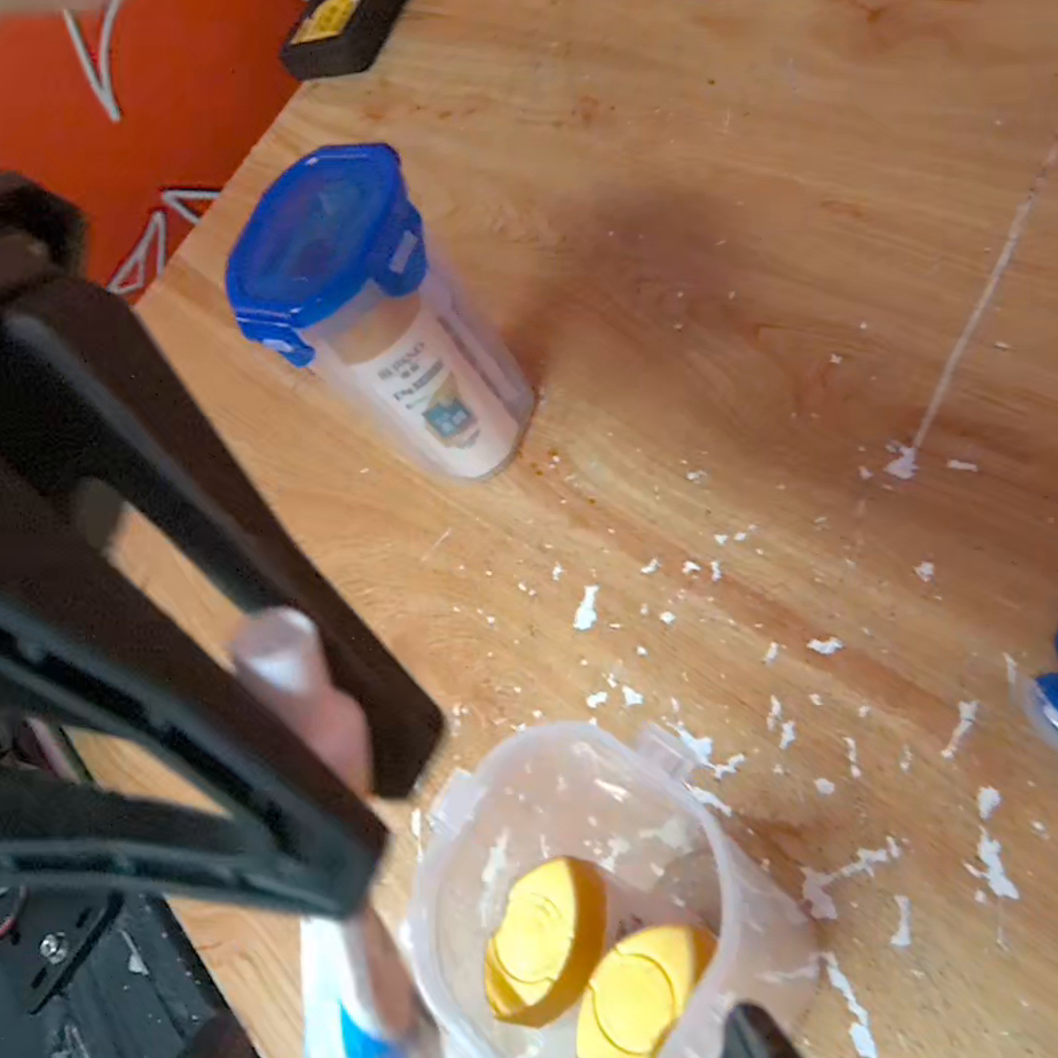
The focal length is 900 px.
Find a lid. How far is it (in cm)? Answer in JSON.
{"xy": [331, 234], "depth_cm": 35.3}
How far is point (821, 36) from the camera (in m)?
0.475
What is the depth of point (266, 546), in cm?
13.2
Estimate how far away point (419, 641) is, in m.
0.436
